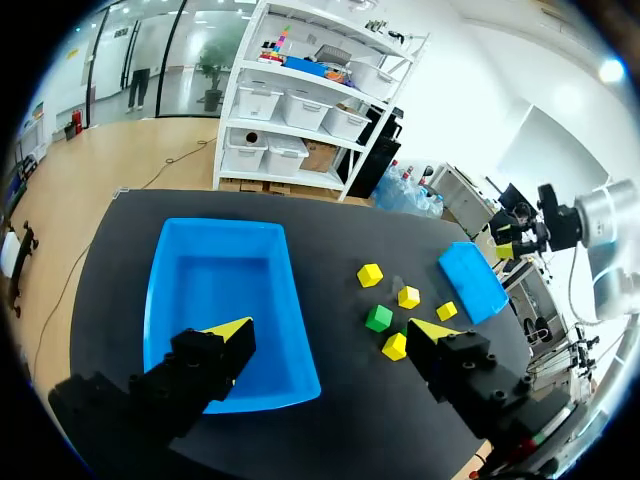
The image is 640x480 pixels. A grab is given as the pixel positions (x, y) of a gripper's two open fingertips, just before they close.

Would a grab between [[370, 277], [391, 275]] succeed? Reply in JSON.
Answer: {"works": false, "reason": "finger_hits_object"}

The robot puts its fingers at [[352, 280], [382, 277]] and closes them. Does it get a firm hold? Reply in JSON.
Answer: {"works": true}

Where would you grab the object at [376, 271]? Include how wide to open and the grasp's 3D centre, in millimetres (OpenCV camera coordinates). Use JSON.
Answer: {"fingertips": [[367, 263], [370, 294]], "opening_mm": 70, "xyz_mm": [73, 62, 382]}

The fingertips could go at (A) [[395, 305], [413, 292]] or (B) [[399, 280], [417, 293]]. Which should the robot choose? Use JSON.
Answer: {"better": "A", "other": "misses"}

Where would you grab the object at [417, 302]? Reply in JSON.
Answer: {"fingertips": [[399, 287], [409, 313]]}

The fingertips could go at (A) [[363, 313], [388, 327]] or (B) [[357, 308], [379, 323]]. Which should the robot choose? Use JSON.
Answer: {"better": "A", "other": "finger_hits_object"}

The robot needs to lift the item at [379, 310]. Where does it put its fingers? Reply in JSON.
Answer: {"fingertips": [[358, 310], [393, 327]]}

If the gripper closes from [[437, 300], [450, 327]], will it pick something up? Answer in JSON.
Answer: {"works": true}

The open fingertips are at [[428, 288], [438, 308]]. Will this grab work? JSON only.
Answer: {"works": false, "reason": "finger_hits_object"}

